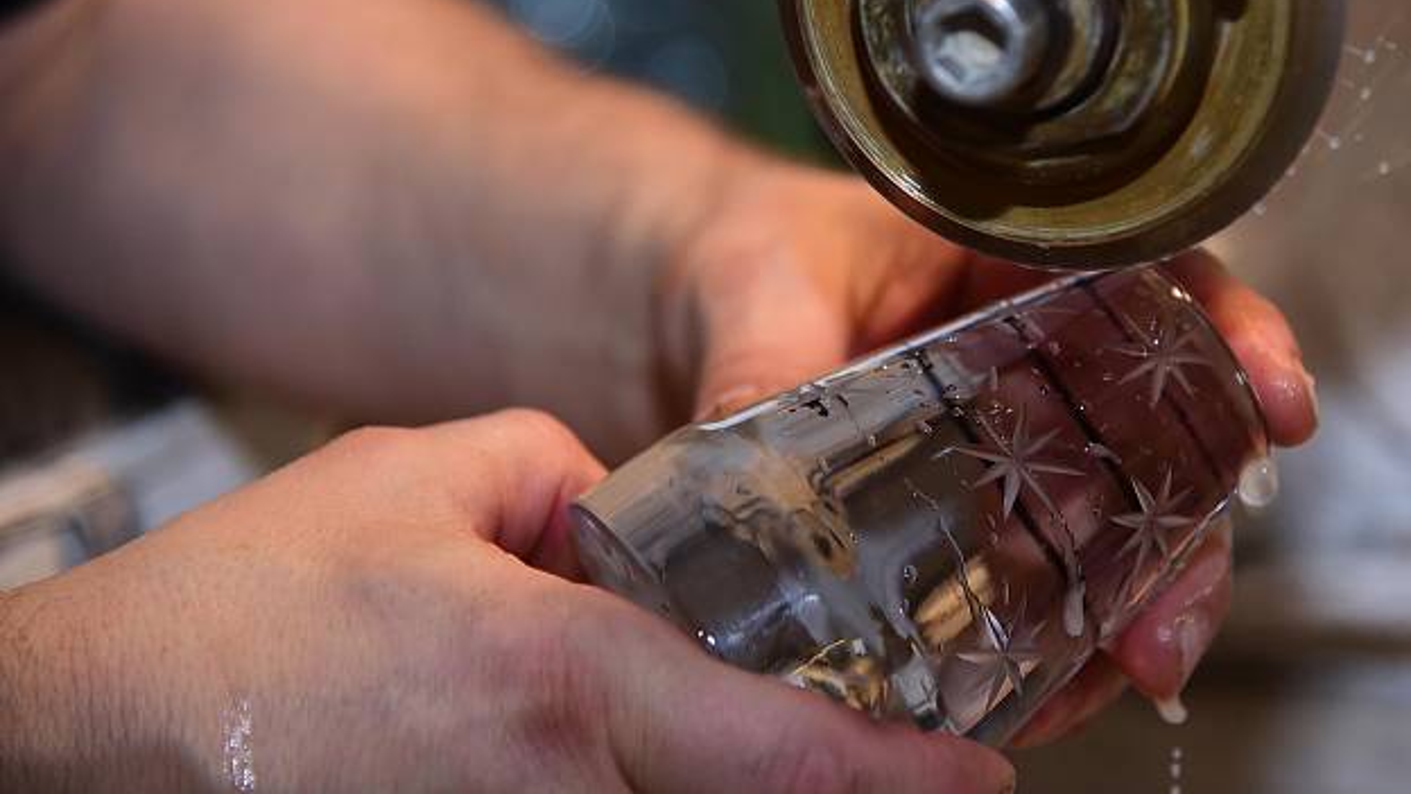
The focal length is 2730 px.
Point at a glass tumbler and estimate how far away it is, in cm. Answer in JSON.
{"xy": [946, 503], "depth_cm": 45.3}
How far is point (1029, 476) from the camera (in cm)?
46.1
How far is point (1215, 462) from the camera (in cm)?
48.3
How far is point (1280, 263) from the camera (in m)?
0.62
